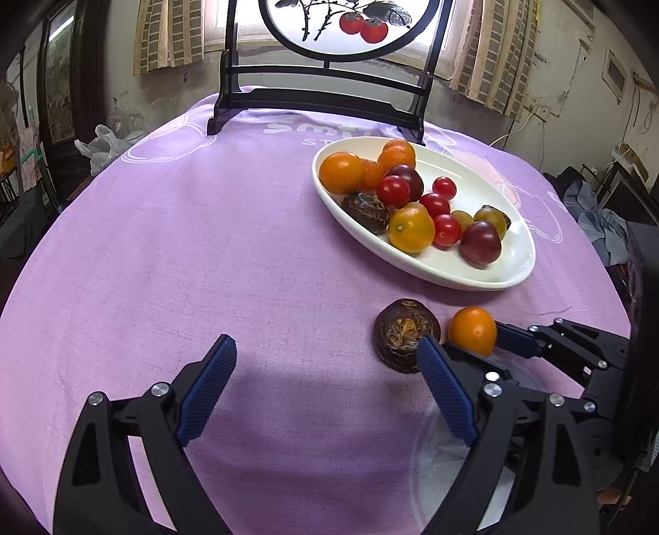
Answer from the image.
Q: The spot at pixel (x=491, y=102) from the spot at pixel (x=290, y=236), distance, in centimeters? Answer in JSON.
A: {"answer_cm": 95.3}
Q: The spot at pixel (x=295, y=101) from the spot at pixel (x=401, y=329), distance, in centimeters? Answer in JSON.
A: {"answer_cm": 41.3}
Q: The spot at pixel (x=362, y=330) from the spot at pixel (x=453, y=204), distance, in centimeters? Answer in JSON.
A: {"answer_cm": 20.8}
